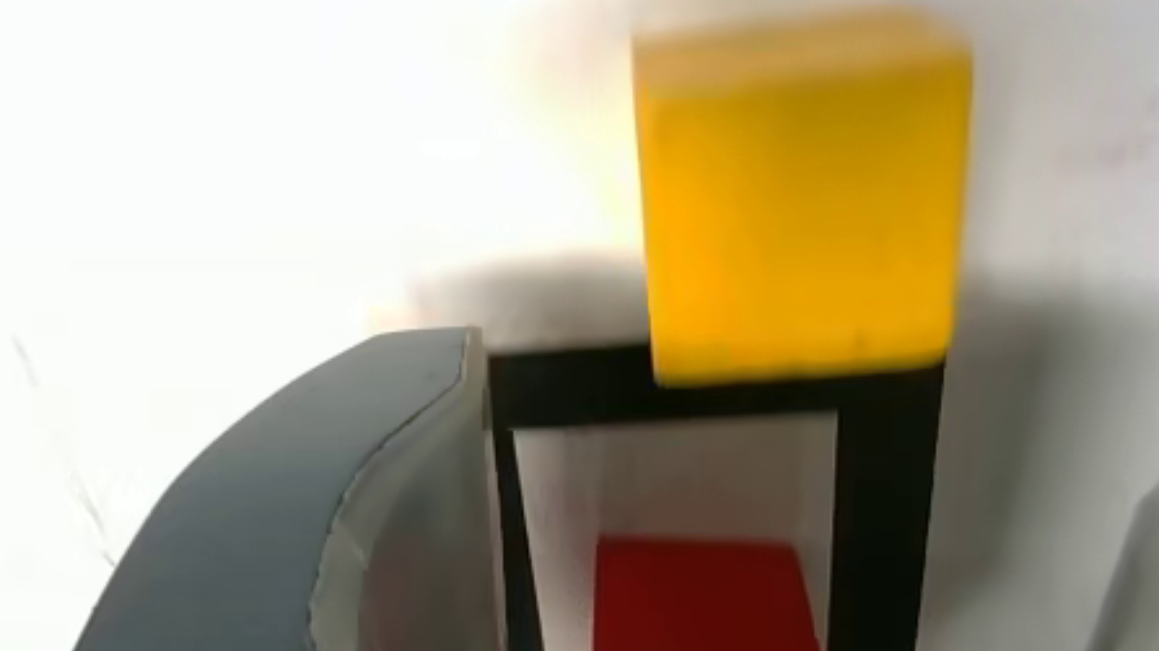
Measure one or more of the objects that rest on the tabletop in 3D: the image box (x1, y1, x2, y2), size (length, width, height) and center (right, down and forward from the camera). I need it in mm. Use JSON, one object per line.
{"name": "yellow cube", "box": [633, 10, 972, 384], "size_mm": [42, 39, 40], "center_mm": [29, -21, 154]}

